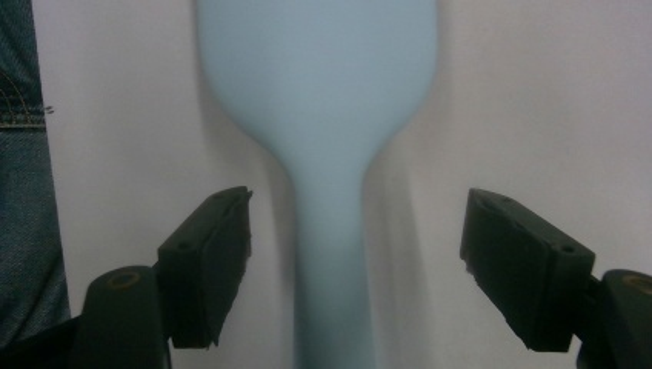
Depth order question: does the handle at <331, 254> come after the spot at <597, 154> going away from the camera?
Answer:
No
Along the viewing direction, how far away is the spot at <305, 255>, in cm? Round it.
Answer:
It's roughly 9 cm from the lens.
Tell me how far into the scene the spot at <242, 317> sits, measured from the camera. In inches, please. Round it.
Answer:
5 in, roughly.
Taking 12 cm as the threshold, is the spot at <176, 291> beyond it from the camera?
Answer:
No
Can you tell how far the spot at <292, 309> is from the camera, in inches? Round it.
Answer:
I'd estimate 5 in.
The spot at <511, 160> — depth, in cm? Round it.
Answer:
Somewhere near 14 cm.
